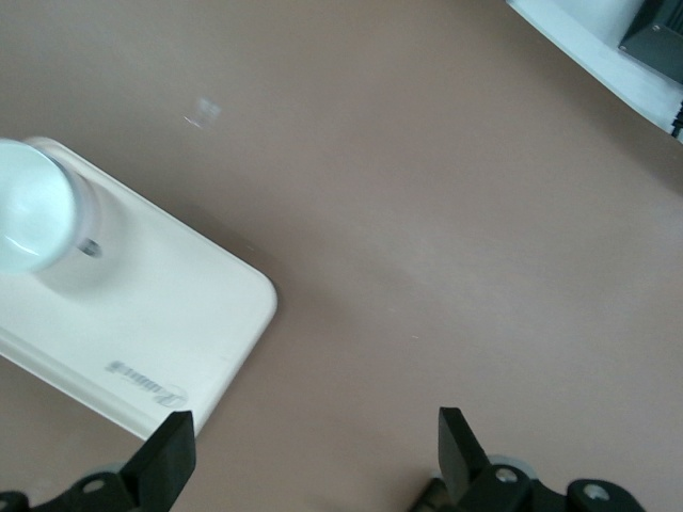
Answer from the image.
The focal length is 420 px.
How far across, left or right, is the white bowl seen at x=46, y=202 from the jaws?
left by 28.8 cm

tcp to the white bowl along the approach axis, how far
~25.3 cm

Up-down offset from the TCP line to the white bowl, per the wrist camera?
up by 9.9 cm

